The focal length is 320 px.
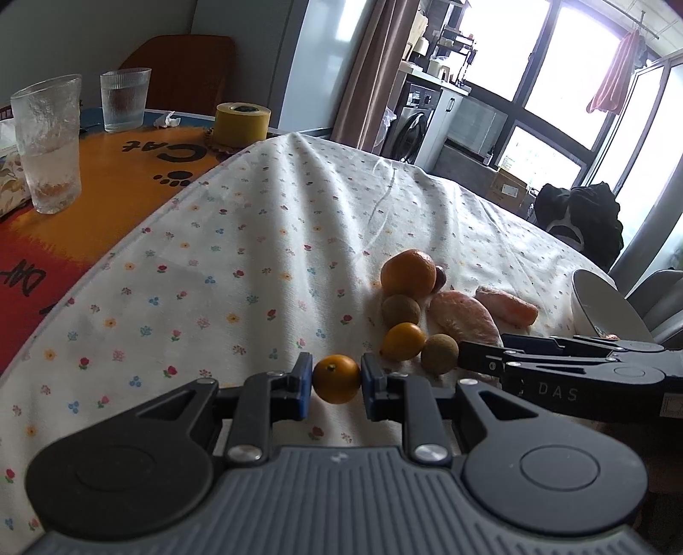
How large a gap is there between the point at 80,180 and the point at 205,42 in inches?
32.89

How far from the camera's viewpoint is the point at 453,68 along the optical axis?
2095 mm

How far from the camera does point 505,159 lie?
7.930 ft

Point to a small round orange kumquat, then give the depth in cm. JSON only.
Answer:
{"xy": [337, 378], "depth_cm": 13.5}

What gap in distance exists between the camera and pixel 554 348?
18.6 cm

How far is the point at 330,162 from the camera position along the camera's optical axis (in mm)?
424

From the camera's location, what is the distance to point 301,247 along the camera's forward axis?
0.260 m

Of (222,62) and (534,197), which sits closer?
(222,62)

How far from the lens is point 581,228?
0.984 metres

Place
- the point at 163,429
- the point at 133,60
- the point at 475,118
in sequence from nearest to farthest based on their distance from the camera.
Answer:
the point at 163,429
the point at 133,60
the point at 475,118

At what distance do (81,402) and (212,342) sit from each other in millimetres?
90

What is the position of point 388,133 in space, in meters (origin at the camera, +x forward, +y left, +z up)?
(1.557, -0.268, 0.810)

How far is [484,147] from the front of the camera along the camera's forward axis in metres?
2.472

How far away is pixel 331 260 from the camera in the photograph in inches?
10.23

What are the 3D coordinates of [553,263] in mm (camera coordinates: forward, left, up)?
(417, -340, 34)

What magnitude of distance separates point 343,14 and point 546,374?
110.8 cm

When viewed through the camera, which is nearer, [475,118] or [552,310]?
[552,310]

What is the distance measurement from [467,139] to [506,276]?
2726mm

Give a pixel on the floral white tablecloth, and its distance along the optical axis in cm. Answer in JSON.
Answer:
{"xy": [255, 238], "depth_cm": 24.6}
